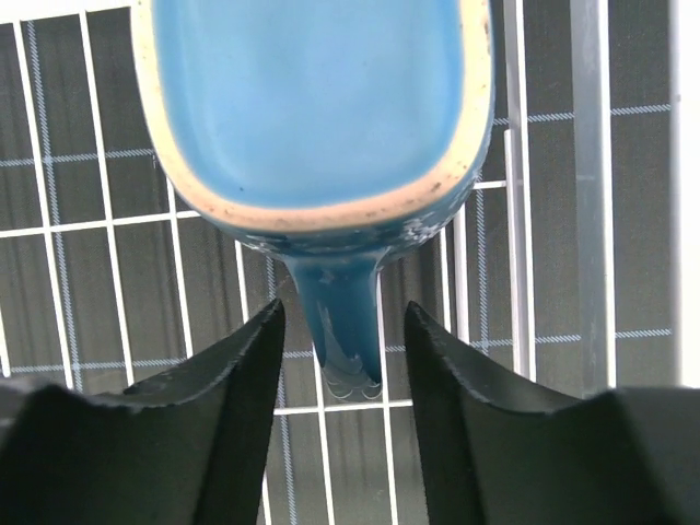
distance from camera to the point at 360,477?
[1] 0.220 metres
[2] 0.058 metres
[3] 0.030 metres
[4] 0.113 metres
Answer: [1] 0.220 metres
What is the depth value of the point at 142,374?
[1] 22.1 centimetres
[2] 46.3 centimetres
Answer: [1] 22.1 centimetres
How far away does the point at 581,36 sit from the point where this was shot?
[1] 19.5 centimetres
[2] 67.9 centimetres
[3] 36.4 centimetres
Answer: [1] 19.5 centimetres
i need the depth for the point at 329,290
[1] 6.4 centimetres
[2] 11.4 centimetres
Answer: [2] 11.4 centimetres
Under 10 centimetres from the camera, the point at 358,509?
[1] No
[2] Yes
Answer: [1] No
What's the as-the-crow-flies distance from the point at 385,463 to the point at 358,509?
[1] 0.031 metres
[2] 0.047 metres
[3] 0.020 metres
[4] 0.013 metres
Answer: [1] 0.031 metres
